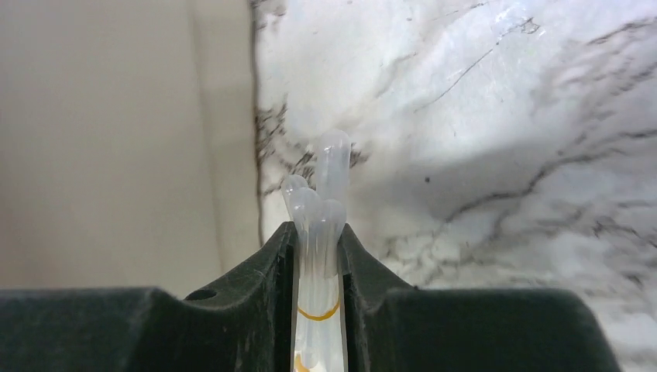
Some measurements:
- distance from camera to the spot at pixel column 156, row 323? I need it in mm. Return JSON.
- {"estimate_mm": 34}
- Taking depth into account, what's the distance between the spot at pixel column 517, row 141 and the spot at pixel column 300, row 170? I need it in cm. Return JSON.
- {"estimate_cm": 11.4}
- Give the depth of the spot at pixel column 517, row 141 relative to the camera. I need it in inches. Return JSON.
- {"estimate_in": 4.6}
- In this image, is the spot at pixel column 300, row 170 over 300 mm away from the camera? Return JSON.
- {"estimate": false}
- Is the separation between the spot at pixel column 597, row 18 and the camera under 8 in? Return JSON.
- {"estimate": true}
